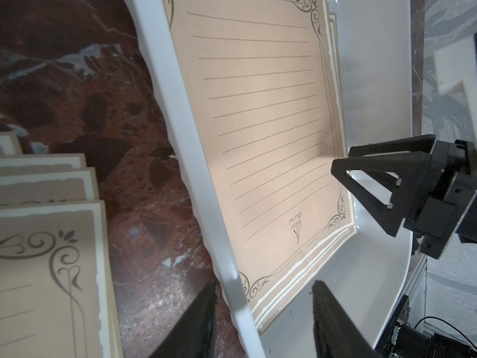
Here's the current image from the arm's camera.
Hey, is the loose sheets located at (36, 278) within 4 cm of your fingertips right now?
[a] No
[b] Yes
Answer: a
